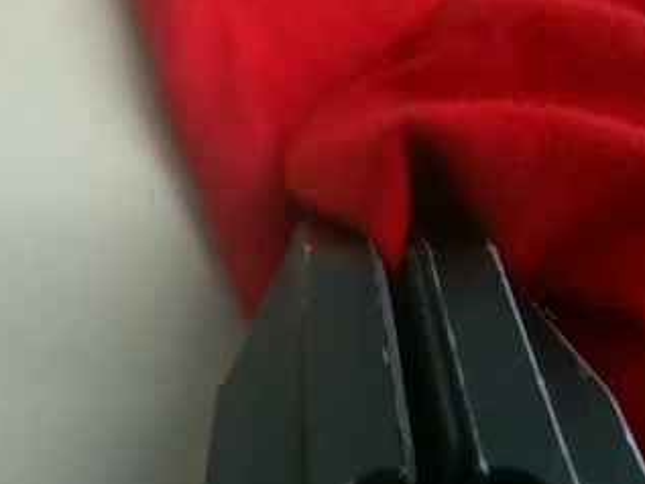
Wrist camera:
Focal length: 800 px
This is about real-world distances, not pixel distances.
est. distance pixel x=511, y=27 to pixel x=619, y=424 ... 2.1 inches
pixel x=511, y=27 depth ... 3.9 inches
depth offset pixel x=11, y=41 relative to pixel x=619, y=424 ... 2.0 inches
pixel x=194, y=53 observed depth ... 4.4 inches
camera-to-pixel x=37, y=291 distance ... 3.9 inches
